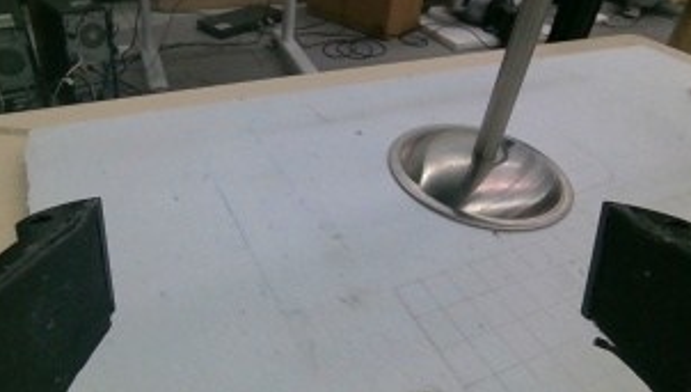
Input: What depth would a depth sensor at the camera report for the point at x=175, y=264 (centimeters)?
Output: Around 30.7 cm.
Input: What depth would a depth sensor at the camera report for the point at x=440, y=37 (centimeters)?
Output: Around 248.8 cm.
Input: What depth would a depth sensor at the camera report for the point at x=438, y=340 (centimeters)?
Output: Around 28.9 cm.
Input: What depth would a depth sensor at the camera report for the point at x=37, y=49 (centimeters)?
Output: Around 159.3 cm.
Input: What depth would a depth sensor at the camera report for the point at x=371, y=79 (centimeters)?
Output: Around 59.3 cm.
Input: What depth would a depth sensor at the camera report for the point at x=625, y=113 (centimeters)?
Output: Around 55.5 cm.
Input: At what distance from the camera does the point at x=94, y=24 appear (centimeters)?
Output: Roughly 149.7 cm from the viewpoint.
